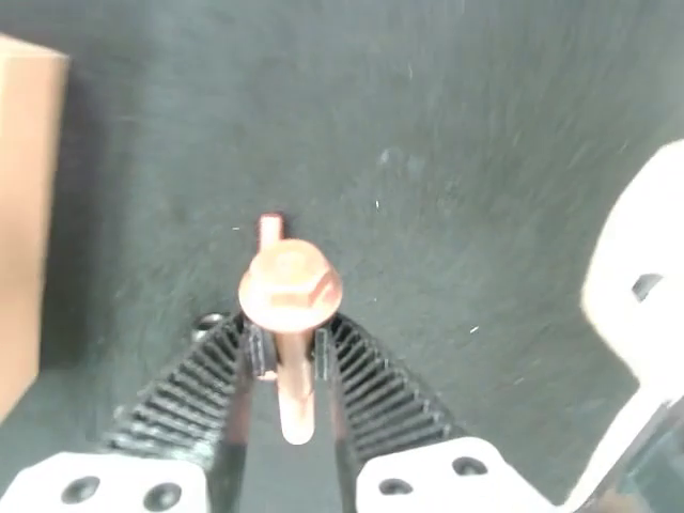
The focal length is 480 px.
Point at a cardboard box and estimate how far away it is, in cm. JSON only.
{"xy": [25, 215], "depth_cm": 18.8}
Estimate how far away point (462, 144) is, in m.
0.196
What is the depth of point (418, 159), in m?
0.199
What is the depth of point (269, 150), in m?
0.200
